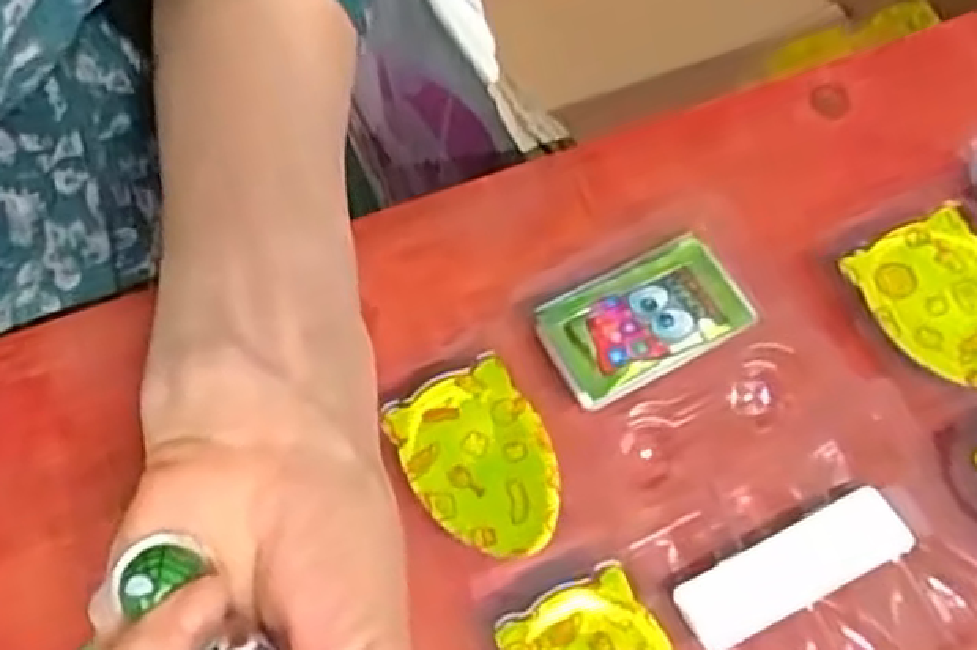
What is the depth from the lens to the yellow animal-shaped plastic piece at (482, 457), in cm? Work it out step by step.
Edge pixels: (437, 373), (528, 557)
True span across the view ~ 5.7 cm
Span in the image = sqrt((528 - 437)**2 + (557 - 373)**2) = 205 px
Focal length ~ 1040 px
Depth = focal length * true span / span in the image = 1040 * 5.7 / 205 = 28.9 cm
